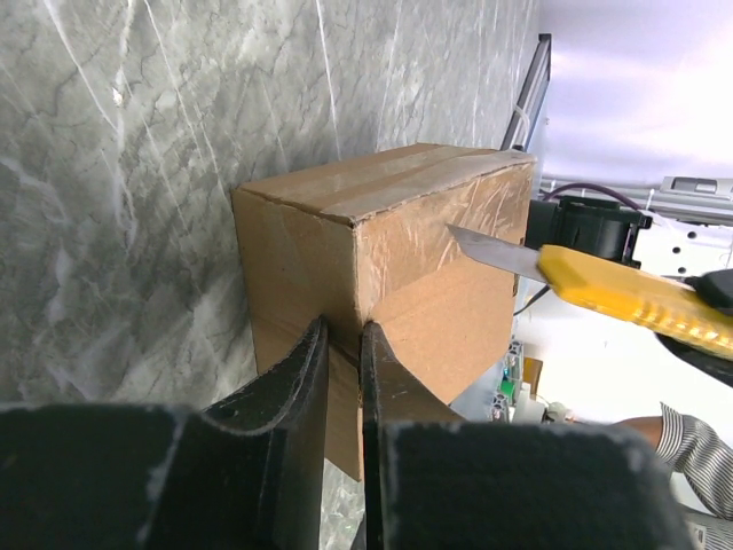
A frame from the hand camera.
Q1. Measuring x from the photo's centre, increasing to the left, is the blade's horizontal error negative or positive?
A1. negative

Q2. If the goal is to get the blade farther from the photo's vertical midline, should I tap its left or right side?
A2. left

